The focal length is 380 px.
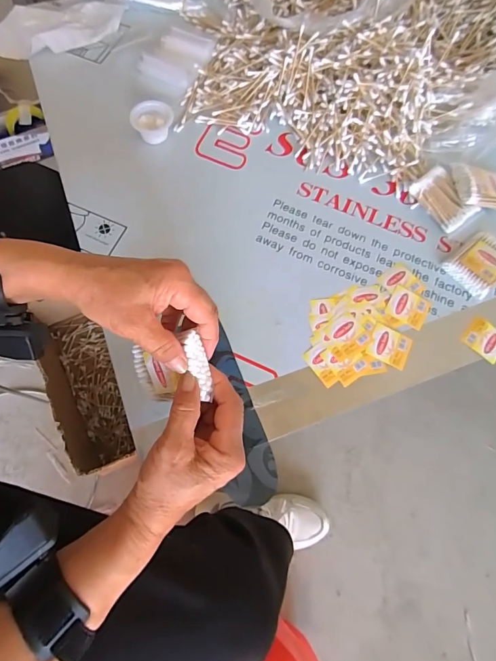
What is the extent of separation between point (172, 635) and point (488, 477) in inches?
30.81

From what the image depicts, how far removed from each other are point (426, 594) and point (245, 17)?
105.2 cm

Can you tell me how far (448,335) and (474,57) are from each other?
395 mm

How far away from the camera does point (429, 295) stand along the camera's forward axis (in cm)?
45.7

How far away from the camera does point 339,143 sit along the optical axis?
479 millimetres

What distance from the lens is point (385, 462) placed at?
835 mm

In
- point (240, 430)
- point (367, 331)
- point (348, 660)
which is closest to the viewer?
point (240, 430)

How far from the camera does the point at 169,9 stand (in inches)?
21.63

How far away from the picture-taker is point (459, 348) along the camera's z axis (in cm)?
44.1

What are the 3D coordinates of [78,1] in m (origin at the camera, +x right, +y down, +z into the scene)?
(-0.263, -0.509, 0.544)

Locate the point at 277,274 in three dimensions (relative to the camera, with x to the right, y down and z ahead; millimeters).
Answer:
(33, -67, 446)

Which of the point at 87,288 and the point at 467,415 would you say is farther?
the point at 467,415

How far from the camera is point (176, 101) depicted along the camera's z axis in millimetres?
505

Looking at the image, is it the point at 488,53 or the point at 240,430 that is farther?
the point at 488,53

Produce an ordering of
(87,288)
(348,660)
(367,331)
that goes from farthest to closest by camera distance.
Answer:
(348,660) > (367,331) > (87,288)

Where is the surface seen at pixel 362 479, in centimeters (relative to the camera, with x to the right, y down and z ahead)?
(23.4, 30.8, 82.9)

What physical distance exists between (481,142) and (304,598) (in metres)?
0.810

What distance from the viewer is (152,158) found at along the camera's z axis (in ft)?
1.588

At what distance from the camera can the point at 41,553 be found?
25.2 centimetres

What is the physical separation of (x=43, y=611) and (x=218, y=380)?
0.187m

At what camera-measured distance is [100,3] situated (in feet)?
1.745

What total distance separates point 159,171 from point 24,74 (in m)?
0.931
